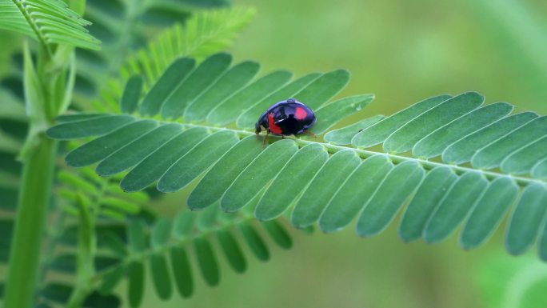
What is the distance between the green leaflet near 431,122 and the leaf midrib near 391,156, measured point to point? 4 mm or so.
